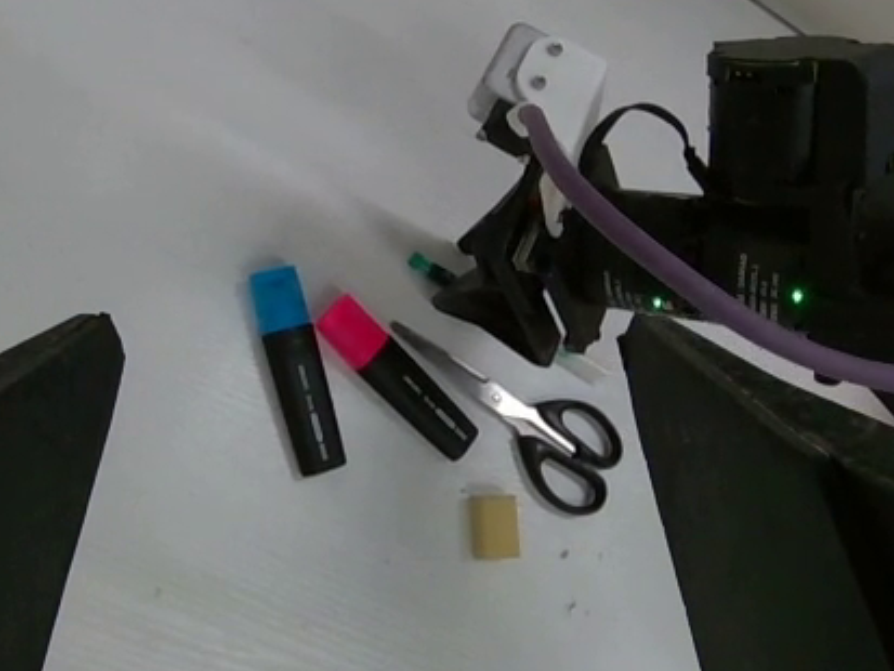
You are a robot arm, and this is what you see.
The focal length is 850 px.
Question: How far should the end effector advance along its axis to be level with the scissors at (540,423)?
Answer: 13.9cm in the pointing direction.

Question: Measured only along the gripper's pointing direction, how far away from the fingertips is the blue marker at (280,304)?
Answer: I'd say 16.1cm.

Question: Is the gripper more to the left than the blue marker at (280,304) is? Write 1 for yes and 0 for no.
Answer: 0

Question: Is the scissors at (540,423) left or right of the gripper, and by how much?
Answer: About 8.3cm right, I think.

